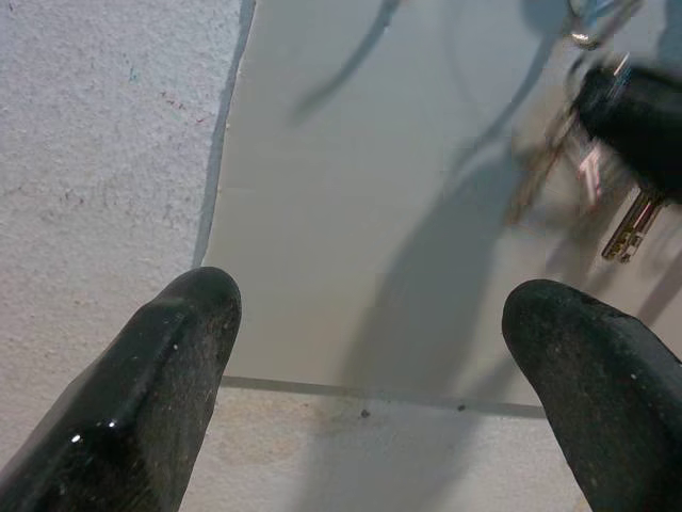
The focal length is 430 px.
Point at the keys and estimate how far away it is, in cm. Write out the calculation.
Position in the image: (629, 229)
Edge pixels: (621, 222), (643, 236)
Size in pixels = √((643 - 621)² + (236 - 222)²) = 26 px
Actual size ≈ 1.1 cm
Distance from the camera = focal length · actual size / size in pixels = 430 · 1.1 / 26 = 18.2 cm
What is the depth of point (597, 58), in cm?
16.0
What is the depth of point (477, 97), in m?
0.158
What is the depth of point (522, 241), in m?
0.188
